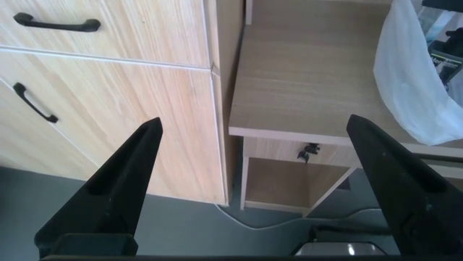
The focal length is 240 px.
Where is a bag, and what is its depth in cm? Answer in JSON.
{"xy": [412, 73], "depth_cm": 38.5}
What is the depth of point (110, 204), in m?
0.08
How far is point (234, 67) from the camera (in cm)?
54.7
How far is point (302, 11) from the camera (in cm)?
66.7
